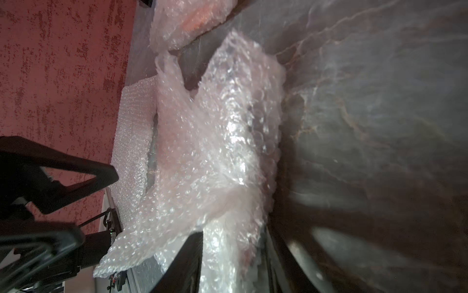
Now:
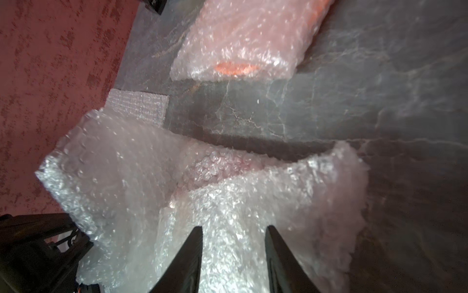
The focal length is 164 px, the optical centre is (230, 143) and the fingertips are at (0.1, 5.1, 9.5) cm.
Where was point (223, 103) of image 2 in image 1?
[197, 61]
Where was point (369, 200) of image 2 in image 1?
[305, 95]
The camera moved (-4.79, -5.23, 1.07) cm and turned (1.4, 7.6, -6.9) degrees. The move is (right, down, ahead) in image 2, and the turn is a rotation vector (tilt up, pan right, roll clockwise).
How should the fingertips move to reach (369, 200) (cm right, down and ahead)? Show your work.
In image 1: (305, 95)
Lens distortion: small
Corrected for the turn = (305, 95) rotated by (-1.4, -7.6, 6.9) degrees = (284, 109)
Disparity in y = 109 - 200 = -91 px
Pixels from centre = 109 - 143 = -34 px
Depth = (focal length * move down - pixels from centre * move ahead) / disparity = (164 * (-5.23) - (-34) * 1.07) / (-91) = (-857.72 - (-36.38)) / (-91) = -821.34 / (-91) = 9.0 cm
Right of the camera: about 7.7 cm
Down from the camera: about 2.9 cm
Offset = (right, down, depth) - fingertips = (7.7, 2.9, 9.0) - (0.1, 5.1, 9.5) = (7.6, -2.2, -0.5) cm
Would the fingertips close on that exact spot? no
